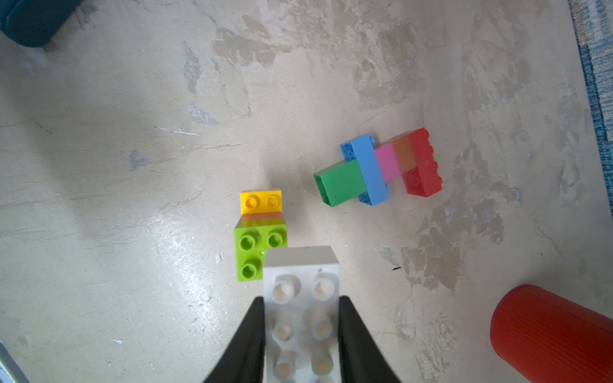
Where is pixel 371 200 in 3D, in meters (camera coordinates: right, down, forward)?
(0.068, 0.010, 0.214)

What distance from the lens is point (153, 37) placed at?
19.8 centimetres

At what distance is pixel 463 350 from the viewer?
28.9cm

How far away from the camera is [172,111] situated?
20.6cm

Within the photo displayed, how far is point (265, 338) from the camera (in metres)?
0.085

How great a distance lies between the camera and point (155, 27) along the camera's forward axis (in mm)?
197

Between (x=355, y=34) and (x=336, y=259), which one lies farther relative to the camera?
(x=355, y=34)

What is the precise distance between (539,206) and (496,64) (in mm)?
188

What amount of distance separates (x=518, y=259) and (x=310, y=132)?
12.86 inches

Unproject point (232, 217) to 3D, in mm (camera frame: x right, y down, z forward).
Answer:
(-73, 27, 224)

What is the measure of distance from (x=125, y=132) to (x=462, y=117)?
0.367 metres

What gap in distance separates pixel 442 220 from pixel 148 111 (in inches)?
13.44

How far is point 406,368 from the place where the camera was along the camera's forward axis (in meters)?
0.277

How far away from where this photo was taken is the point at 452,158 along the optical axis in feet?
0.867

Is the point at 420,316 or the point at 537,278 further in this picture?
the point at 537,278

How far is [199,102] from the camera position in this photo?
0.209 meters

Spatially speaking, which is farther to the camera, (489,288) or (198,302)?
(489,288)

